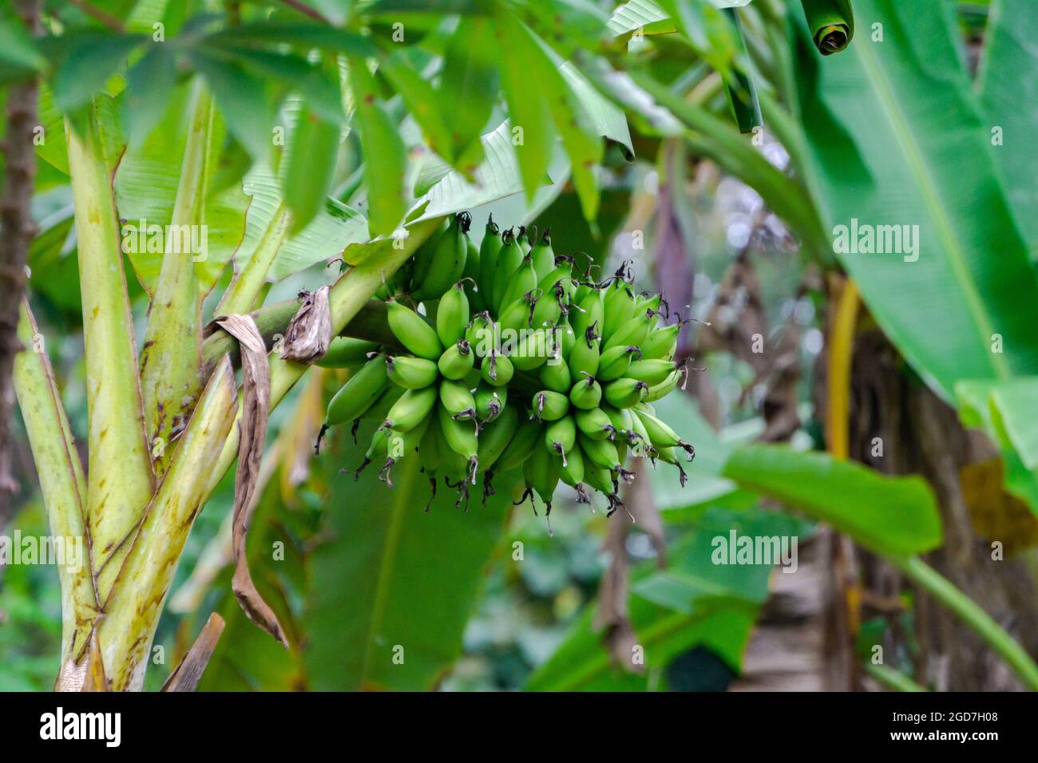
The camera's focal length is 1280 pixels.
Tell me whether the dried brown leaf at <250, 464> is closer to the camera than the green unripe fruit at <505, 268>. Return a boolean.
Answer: True
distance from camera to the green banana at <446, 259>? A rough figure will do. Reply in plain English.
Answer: The range from the camera to the green banana at <446, 259> is 165 cm.
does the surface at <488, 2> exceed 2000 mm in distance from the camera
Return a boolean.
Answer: False
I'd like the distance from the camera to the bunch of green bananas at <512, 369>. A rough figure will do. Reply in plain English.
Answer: The camera sees the bunch of green bananas at <512, 369> at a depth of 155 cm.
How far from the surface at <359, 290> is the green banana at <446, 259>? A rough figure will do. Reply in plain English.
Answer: The Euclidean distance from the green banana at <446, 259> to the surface at <359, 290> measures 14 cm.
